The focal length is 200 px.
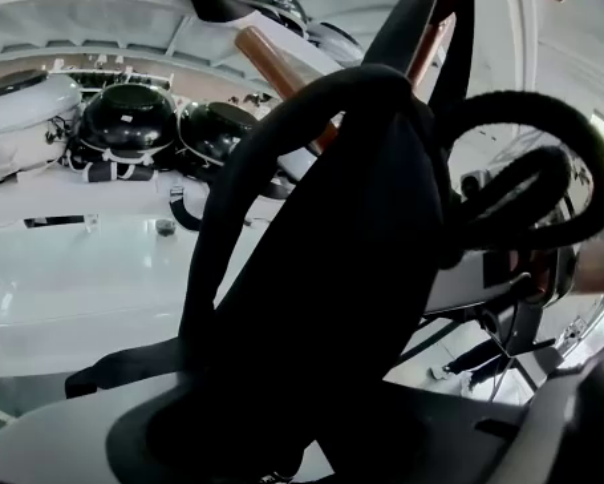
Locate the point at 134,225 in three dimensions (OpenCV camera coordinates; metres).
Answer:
(-0.887, -0.120, 0.866)

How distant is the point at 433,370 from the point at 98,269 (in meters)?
2.413

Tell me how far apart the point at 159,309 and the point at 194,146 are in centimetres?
56.0

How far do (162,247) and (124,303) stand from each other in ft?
1.209

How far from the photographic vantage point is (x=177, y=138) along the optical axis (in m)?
0.532

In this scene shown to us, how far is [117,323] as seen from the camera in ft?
1.494

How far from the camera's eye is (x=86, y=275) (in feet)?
1.686

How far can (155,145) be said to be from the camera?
18.18 inches

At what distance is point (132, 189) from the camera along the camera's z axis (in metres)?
0.387

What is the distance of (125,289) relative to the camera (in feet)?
1.857

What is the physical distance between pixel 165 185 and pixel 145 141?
15.1 cm

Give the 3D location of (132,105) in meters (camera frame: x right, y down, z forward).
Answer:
(-0.425, -0.386, 0.378)

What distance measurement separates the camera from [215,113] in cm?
51.8

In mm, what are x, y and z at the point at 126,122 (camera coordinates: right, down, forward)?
(-427, -328, 370)

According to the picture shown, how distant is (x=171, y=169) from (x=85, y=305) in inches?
22.24

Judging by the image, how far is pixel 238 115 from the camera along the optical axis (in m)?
0.581

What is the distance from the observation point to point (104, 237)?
2.308 ft

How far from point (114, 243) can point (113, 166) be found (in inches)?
23.49
